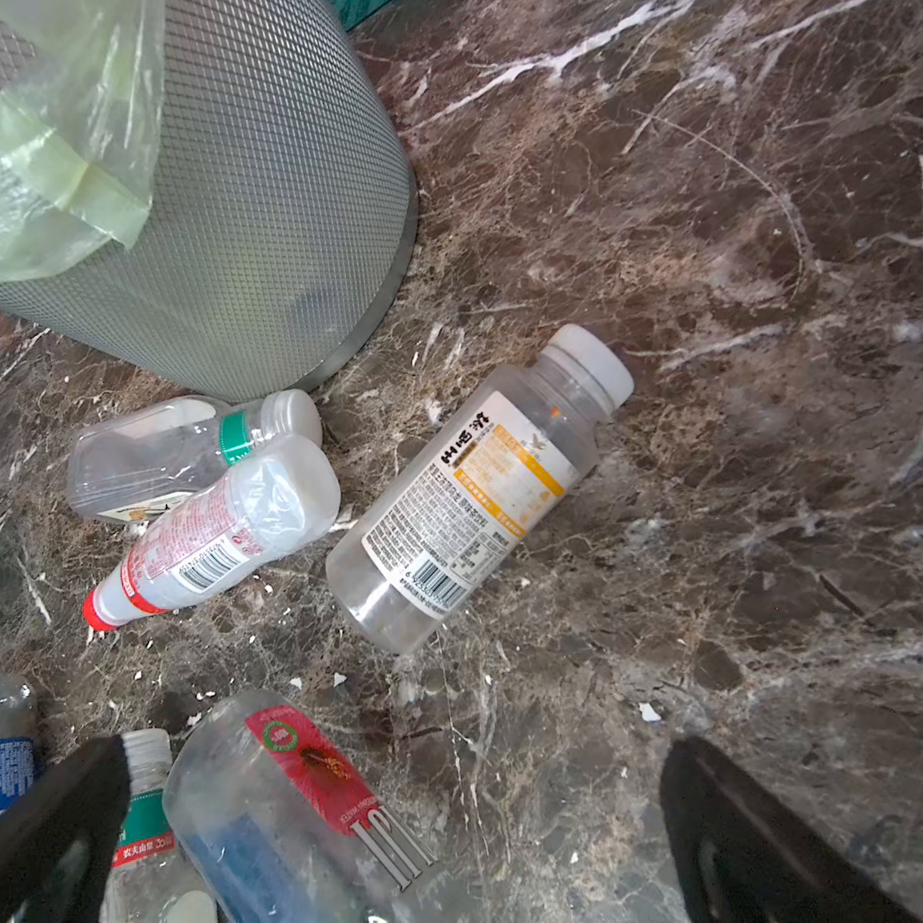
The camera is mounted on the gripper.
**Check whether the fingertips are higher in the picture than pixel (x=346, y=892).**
Yes.

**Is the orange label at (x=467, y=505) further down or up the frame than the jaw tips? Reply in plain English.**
In the frame, the orange label at (x=467, y=505) appears further up.

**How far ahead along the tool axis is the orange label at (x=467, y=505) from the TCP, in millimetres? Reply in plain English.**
The fingertips would draw even with the orange label at (x=467, y=505) after a forward move of 124 millimetres.

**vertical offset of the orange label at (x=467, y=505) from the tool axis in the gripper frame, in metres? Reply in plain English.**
For the arm to point straight at the orange label at (x=467, y=505), its up/down shift in the gripper's own frame is 0.025 metres down.

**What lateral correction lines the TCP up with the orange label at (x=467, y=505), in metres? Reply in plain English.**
The TCP must translate sideways to align with the orange label at (x=467, y=505), by 0.033 metres to the right.

